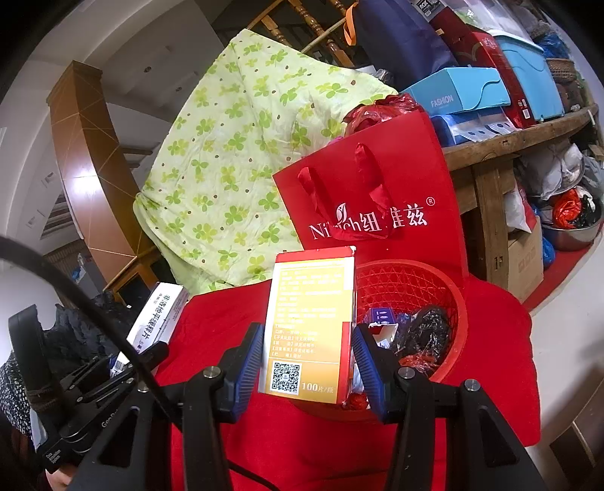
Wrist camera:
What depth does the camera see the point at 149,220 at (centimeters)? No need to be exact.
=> 110 centimeters
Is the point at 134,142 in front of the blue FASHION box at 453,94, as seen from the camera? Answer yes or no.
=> no
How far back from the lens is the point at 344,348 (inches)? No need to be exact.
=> 4 inches
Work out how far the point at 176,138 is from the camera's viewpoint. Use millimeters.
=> 1032 millimeters
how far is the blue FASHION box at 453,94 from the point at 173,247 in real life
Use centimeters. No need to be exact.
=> 132 centimeters
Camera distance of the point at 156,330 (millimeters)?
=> 185 millimeters
